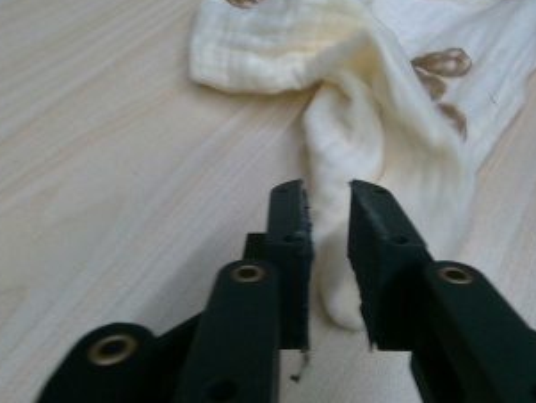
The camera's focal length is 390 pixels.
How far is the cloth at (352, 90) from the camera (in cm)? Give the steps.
True span ≈ 14.8 cm
Endpoints: (201, 5), (481, 163)
Span in the image = √((481 − 201)² + (163 − 5)²) = 322 px
Distance from the camera = focal length × true span / span in the image = 390 × 14.8 / 322 = 17.9 cm
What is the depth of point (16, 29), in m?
0.18
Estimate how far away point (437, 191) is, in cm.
14.5
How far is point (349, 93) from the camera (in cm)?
15.7
